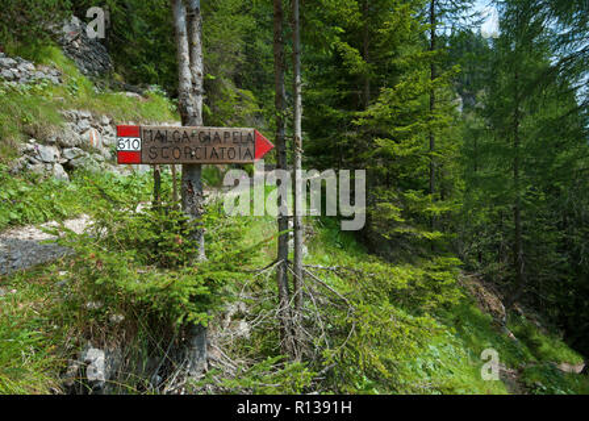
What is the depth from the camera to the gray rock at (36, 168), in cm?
556.6
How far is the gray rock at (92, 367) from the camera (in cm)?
226.2
